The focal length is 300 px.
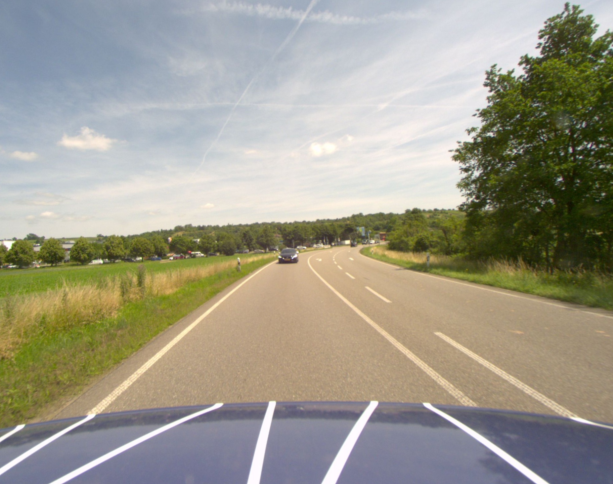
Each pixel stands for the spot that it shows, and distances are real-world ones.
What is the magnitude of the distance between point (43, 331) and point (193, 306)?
366 centimetres

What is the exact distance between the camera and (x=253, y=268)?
22.2m

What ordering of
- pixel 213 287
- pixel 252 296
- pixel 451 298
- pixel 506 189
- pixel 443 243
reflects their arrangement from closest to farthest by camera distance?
pixel 451 298, pixel 252 296, pixel 213 287, pixel 506 189, pixel 443 243

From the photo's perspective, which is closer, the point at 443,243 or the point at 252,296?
the point at 252,296

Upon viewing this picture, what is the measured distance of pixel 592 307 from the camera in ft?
24.8

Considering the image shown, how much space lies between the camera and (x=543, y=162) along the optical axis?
18.7 meters

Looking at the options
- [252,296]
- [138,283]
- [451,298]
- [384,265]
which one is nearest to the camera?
[138,283]

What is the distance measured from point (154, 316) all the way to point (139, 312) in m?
0.86

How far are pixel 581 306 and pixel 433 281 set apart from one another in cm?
589

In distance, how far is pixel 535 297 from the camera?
9235mm

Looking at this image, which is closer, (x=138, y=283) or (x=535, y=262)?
(x=138, y=283)

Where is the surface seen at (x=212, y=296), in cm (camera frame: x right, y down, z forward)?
(-326, 185, 983)

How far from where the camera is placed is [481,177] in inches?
812

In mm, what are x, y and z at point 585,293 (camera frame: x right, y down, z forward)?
(8198, 1569, 9986)

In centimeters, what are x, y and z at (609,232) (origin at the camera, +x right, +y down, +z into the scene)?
(1465, -42, 1665)

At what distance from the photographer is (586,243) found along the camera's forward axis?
669 inches

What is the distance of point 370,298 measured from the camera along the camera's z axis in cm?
950

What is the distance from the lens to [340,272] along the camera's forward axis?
18.5 m

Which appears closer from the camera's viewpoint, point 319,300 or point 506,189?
point 319,300

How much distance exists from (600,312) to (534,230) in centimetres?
1691

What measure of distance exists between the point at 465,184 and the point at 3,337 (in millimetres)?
25298

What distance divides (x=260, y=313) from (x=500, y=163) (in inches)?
729

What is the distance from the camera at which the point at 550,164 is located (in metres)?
15.1
